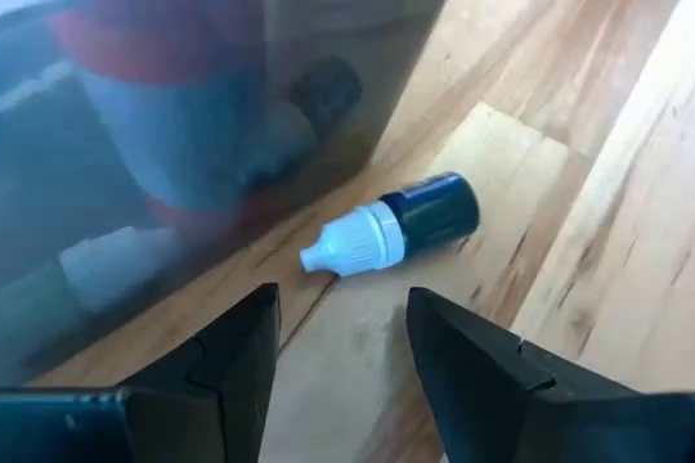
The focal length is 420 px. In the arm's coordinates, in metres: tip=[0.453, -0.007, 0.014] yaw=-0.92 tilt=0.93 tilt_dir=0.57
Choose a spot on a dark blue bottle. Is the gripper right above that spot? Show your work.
Dark blue bottle: at (395, 224)
Where the gripper would land: (350, 310)
Offset right in the image ≈ 0.010 m
Offset up in the image ≈ 0.018 m
Image right, in the arm's axes = (cos(yaw), sin(yaw)) = (cos(-0.92), sin(-0.92)) = (0.606, -0.796)
Image up, in the arm's axes = (-sin(yaw), cos(yaw)) = (0.796, 0.606)
Move = offset right × image right + offset up × image up = 0.010 × (0.606, -0.796) + 0.018 × (0.796, 0.606) = (0.020, 0.003) m
New position = tip + move = (0.453, -0.007) + (0.020, 0.003) = (0.473, -0.004) m
Length of the move = √(0.020² + 0.003²) = 0.02022 m
Lined up (within 0.02 m)? 0.02022 ≥ 0.02, so no
